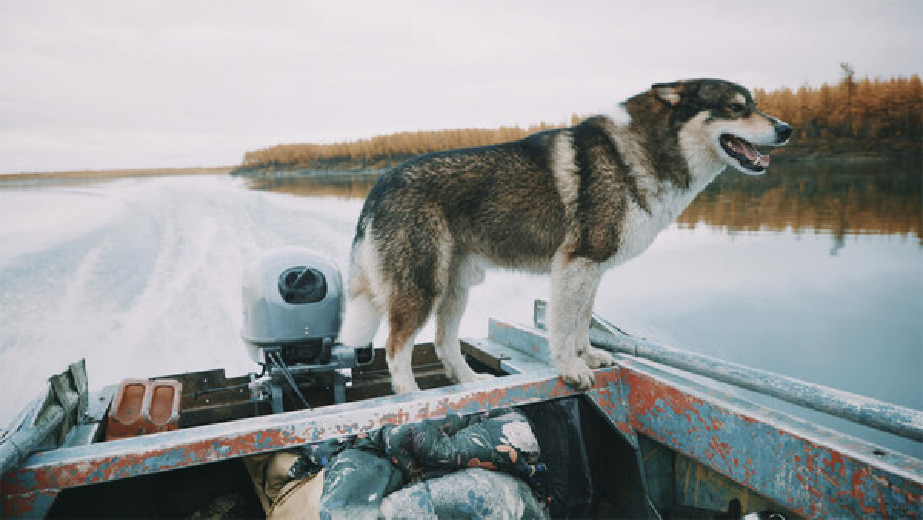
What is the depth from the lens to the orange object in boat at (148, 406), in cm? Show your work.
Edge pixels: (108, 409), (181, 409)
Real size across the line of sight ≈ 35.2 cm
Size in the image = 181 - 108 = 73 px
Focal length ≈ 540 px
Distance = focal length × real size / size in the image = 540 × 35.2 / 73 = 260.4 cm
